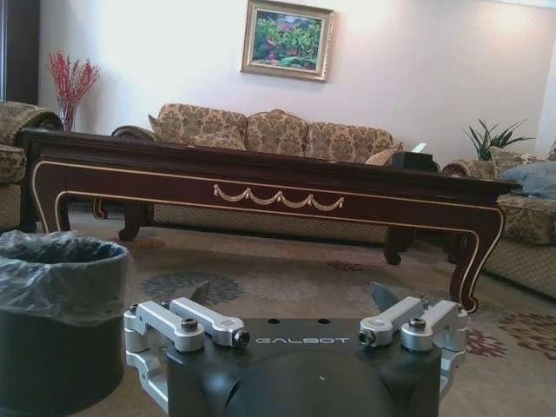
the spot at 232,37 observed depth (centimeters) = 305
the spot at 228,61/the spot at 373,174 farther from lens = spot at 228,61
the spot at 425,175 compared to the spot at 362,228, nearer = spot at 425,175
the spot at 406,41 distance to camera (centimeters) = 315
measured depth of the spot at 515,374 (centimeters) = 85
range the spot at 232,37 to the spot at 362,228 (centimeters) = 207
